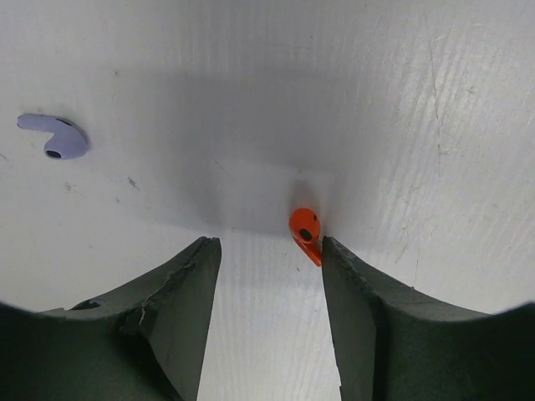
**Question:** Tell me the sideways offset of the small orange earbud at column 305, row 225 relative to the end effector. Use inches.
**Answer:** Close to 0.6 inches to the right.

